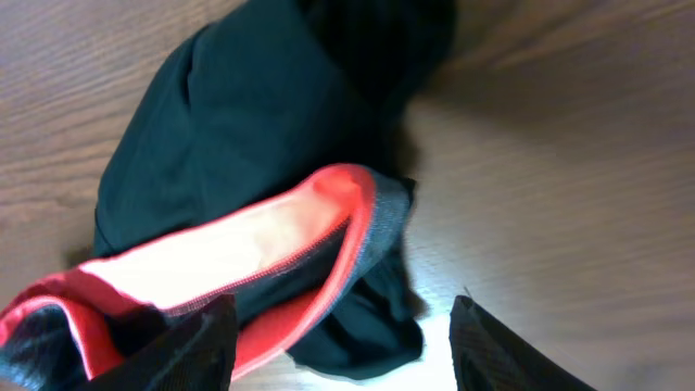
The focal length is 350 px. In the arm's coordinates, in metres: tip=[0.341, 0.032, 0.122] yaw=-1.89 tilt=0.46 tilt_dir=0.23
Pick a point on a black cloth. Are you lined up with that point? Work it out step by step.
Black cloth: pixel (280, 91)
Going straight down, the gripper lands at: (397, 240)
Offset right in the picture ≈ -0.064 m
Offset up in the picture ≈ 0.088 m
Picture right, in the arm's axes = (cos(yaw), sin(yaw)) = (cos(-1.89), sin(-1.89)) = (-0.314, -0.949)
Picture up, in the arm's axes = (-sin(yaw), cos(yaw)) = (0.949, -0.314)
Move = offset right · picture right + offset up · picture up = -0.064 · (-0.314, -0.949) + 0.088 · (0.949, -0.314) = (0.104, 0.033) m
New position = tip + move = (0.341, 0.032) + (0.104, 0.033) = (0.445, 0.065) m
Length of the move = √(0.104² + 0.033²) = 0.109 m
Lined up (within 0.02 m)? 0.109 ≥ 0.02, so no
